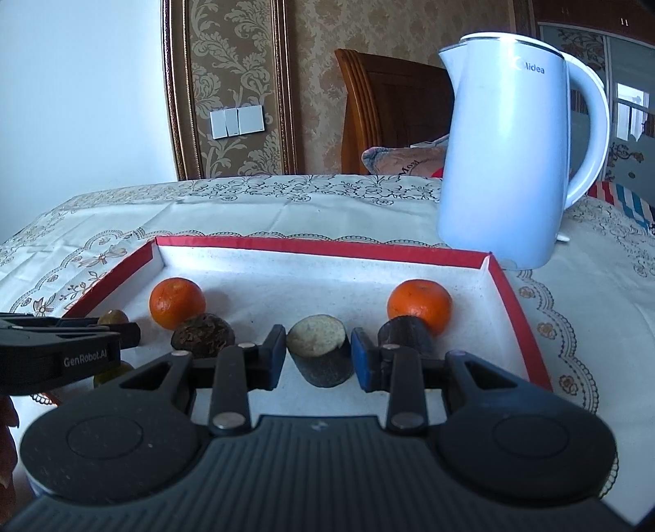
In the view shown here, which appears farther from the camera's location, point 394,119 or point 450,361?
point 394,119

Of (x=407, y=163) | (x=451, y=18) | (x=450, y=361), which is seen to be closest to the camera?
(x=450, y=361)

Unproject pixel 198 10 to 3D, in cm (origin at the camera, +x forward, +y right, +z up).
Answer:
(63.8, -35.7, 75.0)

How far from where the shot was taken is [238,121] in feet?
2.868

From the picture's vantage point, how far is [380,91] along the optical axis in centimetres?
105.8

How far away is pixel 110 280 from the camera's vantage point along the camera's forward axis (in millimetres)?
227

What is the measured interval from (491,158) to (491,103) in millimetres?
54

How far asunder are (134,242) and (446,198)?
1.284 ft

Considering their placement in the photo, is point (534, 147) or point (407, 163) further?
point (407, 163)

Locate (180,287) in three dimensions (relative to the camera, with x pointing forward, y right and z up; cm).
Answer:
(20.7, -10.0, -2.1)

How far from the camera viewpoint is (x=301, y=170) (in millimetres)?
1118

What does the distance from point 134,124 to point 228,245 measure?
0.788 meters

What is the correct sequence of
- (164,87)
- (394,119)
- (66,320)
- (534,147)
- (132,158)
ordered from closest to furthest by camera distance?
(66,320) → (534,147) → (164,87) → (132,158) → (394,119)

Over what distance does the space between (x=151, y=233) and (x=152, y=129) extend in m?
0.597

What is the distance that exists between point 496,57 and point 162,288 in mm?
346

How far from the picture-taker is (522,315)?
0.157 m

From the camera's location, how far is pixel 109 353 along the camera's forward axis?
0.434 feet

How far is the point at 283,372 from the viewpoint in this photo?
0.177 meters

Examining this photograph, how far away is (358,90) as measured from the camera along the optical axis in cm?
100.3

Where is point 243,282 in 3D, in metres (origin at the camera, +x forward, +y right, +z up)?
(0.260, -0.064, -0.020)

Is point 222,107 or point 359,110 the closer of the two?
point 222,107

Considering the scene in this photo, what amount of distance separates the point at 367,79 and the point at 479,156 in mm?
965

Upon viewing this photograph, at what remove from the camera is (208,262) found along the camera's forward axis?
0.275m
